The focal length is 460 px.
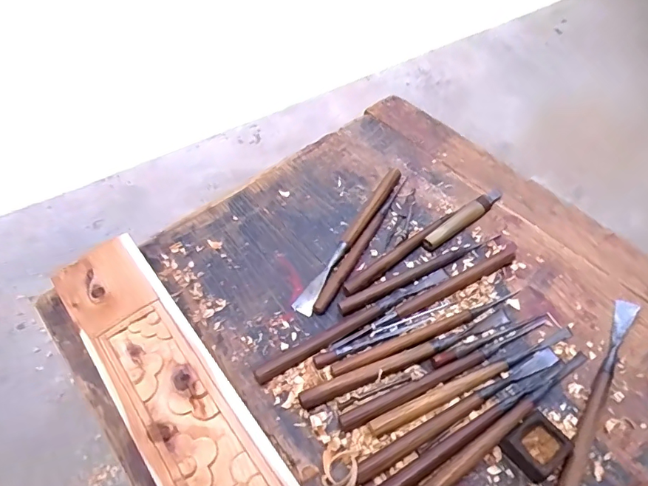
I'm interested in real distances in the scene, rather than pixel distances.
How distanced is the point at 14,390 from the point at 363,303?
0.89 m

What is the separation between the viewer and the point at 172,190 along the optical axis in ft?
4.75

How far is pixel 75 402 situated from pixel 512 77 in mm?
1663

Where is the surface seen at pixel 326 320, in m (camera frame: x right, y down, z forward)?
(0.003, 0.092, 0.548)

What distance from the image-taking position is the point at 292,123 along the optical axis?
1.50 meters

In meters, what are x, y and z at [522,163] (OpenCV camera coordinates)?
(0.607, -0.243, 1.373)

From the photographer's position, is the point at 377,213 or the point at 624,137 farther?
the point at 624,137

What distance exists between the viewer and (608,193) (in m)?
1.31

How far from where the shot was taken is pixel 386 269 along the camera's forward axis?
574 millimetres

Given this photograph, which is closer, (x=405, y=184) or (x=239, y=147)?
(x=405, y=184)

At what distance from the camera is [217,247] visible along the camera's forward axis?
62.1 centimetres

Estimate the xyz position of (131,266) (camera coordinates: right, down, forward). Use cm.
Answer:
(-22.9, 2.8, 56.3)

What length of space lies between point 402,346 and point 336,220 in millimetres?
208

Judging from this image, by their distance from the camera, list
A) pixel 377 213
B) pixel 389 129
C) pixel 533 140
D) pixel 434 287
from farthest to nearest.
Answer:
pixel 533 140
pixel 389 129
pixel 377 213
pixel 434 287

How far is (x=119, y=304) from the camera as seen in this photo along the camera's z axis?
544 millimetres

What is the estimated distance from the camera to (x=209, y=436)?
443 millimetres

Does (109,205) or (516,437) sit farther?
(109,205)

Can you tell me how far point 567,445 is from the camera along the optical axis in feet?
1.37

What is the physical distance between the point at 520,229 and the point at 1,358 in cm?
112.7

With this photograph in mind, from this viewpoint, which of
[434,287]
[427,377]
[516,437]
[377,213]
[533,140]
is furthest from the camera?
[533,140]

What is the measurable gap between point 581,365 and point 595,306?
8.4cm

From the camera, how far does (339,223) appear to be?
633 mm

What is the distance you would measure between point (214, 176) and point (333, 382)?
108.9 centimetres
